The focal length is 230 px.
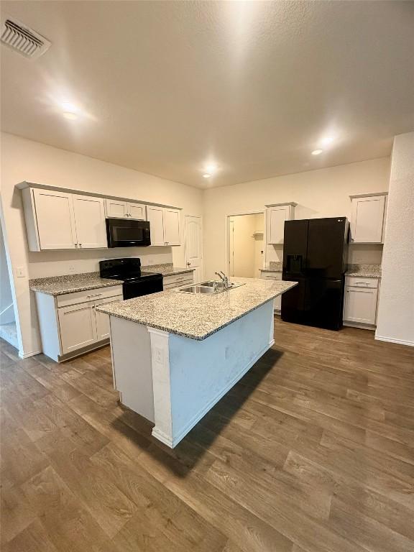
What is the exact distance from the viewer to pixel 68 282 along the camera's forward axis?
3.31 m

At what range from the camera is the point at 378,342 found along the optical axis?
334 centimetres

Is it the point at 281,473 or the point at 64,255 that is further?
the point at 64,255

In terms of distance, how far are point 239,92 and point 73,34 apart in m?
1.29

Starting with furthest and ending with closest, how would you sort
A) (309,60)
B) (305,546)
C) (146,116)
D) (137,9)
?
(146,116) → (309,60) → (137,9) → (305,546)

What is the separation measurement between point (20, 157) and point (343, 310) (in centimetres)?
514

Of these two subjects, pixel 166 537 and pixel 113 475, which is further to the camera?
pixel 113 475

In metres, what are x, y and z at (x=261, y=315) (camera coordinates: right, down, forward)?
(0.65, 0.48, 2.80)

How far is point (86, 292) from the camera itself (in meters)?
2.99

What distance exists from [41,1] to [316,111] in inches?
91.6

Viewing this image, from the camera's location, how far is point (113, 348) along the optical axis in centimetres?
200

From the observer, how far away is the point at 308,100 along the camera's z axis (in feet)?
7.23

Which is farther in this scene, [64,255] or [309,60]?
[64,255]

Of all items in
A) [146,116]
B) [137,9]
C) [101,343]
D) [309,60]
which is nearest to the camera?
[137,9]

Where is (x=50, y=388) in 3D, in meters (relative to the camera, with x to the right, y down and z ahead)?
(-1.59, 1.15, 2.38)

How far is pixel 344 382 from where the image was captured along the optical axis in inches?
94.7

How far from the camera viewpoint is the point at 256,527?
119cm

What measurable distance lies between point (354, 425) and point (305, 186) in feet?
13.0

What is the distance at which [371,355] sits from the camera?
2.97 metres

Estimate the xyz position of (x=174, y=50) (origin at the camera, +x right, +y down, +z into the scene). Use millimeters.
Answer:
(-228, -1574, 1628)

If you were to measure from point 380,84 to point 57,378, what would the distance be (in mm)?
4209

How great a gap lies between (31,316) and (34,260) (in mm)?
729

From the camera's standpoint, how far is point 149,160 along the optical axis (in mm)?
3750
